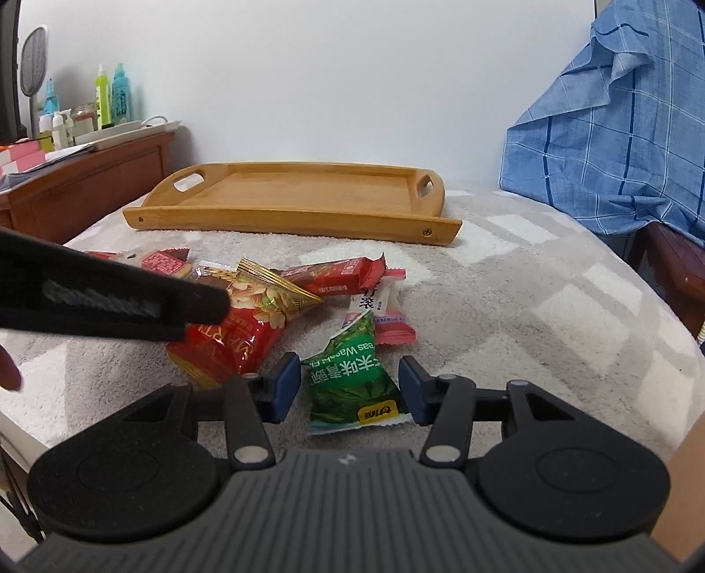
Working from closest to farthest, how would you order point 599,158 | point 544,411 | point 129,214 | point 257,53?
point 544,411
point 129,214
point 599,158
point 257,53

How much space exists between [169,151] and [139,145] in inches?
4.69

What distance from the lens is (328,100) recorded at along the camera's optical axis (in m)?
0.668

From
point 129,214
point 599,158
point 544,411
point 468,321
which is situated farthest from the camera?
point 599,158

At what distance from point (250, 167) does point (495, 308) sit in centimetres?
46.6

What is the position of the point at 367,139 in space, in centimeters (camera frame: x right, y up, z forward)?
(4.3, 32.1, 70.6)

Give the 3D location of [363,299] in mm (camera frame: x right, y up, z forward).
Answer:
(9, -12, 204)

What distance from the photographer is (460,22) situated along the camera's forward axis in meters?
0.530

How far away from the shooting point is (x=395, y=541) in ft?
0.119

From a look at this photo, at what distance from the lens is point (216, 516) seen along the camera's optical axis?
0.127ft

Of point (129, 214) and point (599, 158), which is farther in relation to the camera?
point (599, 158)

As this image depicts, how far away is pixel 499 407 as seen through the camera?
8.2cm

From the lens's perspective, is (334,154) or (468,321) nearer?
(468,321)

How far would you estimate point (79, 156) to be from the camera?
1.369 feet

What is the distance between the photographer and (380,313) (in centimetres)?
19.6

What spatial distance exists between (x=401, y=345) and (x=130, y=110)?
986mm

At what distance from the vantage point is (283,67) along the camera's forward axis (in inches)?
24.99

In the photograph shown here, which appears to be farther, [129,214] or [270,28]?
[270,28]

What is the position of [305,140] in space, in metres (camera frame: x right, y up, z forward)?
(-0.101, 0.327, 0.722)

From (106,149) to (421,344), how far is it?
0.658m

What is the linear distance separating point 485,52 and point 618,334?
66.0 centimetres

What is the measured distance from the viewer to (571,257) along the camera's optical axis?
32.1cm

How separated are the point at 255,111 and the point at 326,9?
0.987ft
